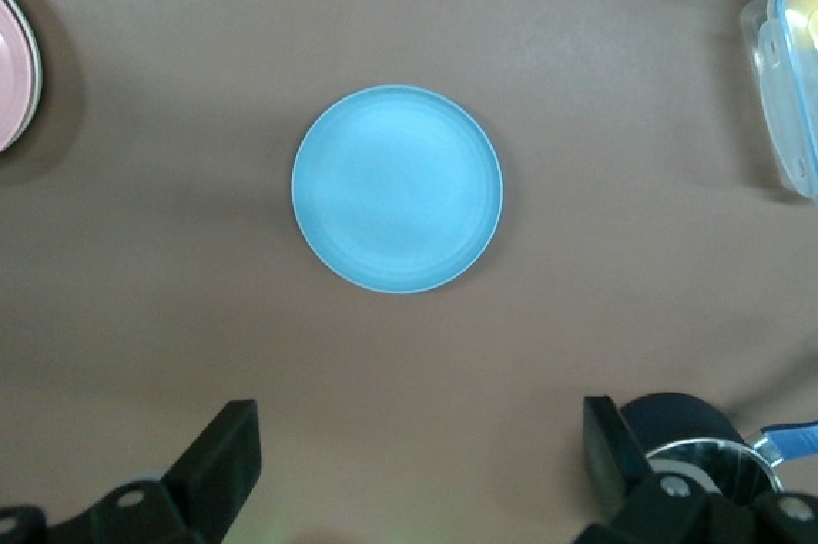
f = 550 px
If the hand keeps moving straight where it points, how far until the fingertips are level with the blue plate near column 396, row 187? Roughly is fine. 383 mm.
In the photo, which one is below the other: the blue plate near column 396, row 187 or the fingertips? The fingertips.
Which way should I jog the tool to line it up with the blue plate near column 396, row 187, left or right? Left.
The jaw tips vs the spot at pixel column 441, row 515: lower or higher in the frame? Higher.
